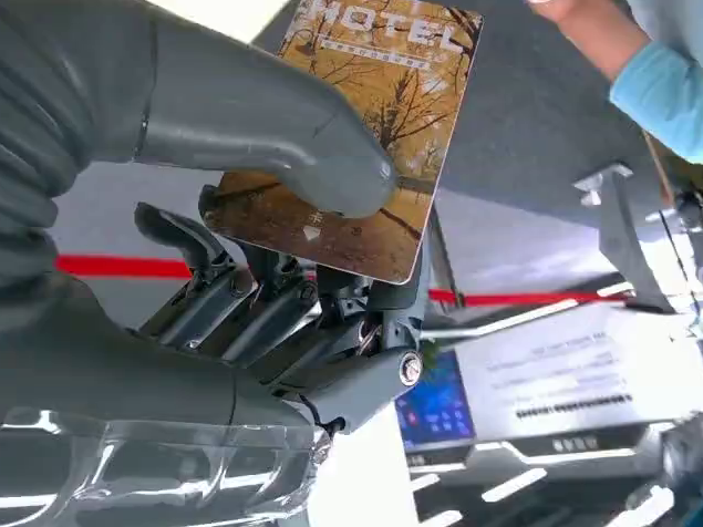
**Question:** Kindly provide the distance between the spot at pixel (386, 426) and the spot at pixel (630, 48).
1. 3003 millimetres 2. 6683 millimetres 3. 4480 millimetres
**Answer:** 1

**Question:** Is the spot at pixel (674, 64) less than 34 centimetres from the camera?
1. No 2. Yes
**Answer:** 1

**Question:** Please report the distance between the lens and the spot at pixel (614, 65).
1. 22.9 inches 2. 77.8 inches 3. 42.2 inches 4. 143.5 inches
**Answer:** 1

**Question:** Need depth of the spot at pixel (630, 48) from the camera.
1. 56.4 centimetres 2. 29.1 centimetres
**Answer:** 1

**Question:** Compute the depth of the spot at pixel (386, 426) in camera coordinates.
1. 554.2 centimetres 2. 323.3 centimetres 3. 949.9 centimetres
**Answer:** 2

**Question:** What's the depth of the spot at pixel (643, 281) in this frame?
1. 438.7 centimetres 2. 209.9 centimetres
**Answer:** 2

